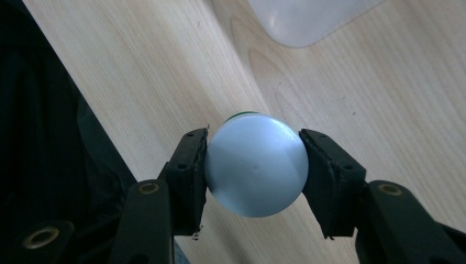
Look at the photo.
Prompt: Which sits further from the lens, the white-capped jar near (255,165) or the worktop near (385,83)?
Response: the worktop

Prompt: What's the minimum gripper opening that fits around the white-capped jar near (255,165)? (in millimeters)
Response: ~39 millimeters

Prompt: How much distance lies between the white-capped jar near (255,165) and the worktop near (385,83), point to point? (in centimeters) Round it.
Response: ~15 centimeters

